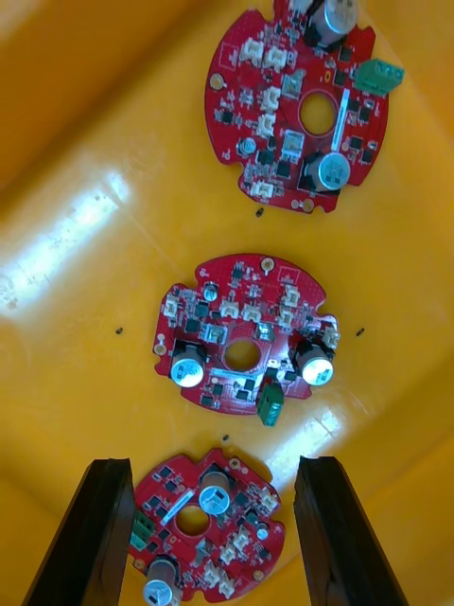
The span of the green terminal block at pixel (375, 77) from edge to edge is 2 centimetres.
